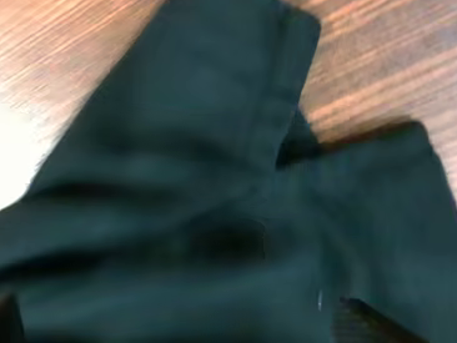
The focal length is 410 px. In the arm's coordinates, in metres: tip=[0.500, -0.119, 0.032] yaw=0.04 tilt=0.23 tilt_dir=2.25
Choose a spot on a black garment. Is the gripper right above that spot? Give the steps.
Black garment: at (194, 231)
Spot straight below the gripper: (203, 244)
Gap right in the picture ≈ -0.004 m
Gap up in the picture ≈ 0.005 m
Picture right, in the arm's axes = (cos(yaw), sin(yaw)) = (cos(0.04), sin(0.04)) = (0.999, 0.040)
Picture up, in the arm's axes = (-sin(yaw), cos(yaw)) = (-0.040, 0.999)
Move = gap right · picture right + gap up · picture up = -0.004 · (0.999, 0.040) + 0.005 · (-0.040, 0.999) = (-0.004, 0.005) m
New position = tip + move = (0.500, -0.119) + (-0.004, 0.005) = (0.496, -0.114) m
Length of the move = √((-0.004)² + 0.005²) = 0.006 m
Lined up (within 0.02 m)? 0.006 < 0.02, so yes
